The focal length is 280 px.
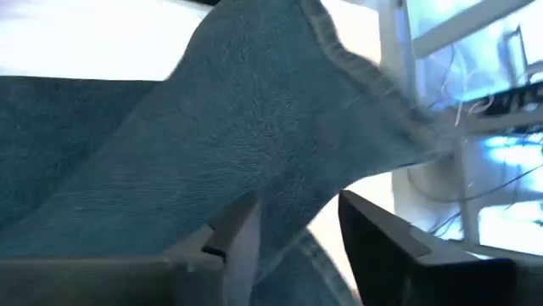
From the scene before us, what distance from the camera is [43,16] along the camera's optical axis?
19.9 centimetres

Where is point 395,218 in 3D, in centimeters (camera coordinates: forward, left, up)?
(7.7, -3.5, -1.8)

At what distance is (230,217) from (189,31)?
216 millimetres

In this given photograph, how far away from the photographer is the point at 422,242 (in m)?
0.064

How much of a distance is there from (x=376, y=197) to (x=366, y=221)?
222 mm

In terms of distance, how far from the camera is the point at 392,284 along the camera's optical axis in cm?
6.8

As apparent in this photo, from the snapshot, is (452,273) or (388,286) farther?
(388,286)

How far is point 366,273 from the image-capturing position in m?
0.083

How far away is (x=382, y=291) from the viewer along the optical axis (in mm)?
73

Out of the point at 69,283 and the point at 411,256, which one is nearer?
the point at 69,283

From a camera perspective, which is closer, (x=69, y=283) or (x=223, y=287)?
(x=69, y=283)

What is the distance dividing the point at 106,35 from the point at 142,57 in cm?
3.0

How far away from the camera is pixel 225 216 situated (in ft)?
0.258

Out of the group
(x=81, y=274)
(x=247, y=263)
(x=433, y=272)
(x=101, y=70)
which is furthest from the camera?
(x=101, y=70)

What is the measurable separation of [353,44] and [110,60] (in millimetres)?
237

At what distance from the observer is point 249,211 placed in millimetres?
84

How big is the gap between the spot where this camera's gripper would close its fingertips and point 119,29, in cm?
21.0

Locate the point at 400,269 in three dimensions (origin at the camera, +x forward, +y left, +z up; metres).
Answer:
(0.065, -0.030, -0.027)

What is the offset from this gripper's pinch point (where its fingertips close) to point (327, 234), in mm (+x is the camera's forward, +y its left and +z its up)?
(157, -44, -59)

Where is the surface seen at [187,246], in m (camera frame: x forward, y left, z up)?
(0.062, 0.019, -0.021)

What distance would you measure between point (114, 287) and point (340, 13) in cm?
32.9

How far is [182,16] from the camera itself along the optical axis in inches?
9.54

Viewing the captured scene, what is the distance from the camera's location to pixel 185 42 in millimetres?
239

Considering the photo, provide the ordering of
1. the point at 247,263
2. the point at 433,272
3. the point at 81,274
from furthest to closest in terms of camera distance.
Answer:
the point at 247,263 → the point at 433,272 → the point at 81,274

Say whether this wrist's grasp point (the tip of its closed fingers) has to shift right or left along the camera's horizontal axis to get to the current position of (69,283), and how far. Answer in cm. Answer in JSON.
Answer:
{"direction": "left", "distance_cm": 3.6}

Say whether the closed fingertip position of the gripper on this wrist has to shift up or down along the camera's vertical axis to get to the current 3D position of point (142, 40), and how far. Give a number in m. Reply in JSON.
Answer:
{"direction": "up", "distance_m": 0.112}

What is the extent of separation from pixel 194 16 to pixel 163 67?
0.058 m
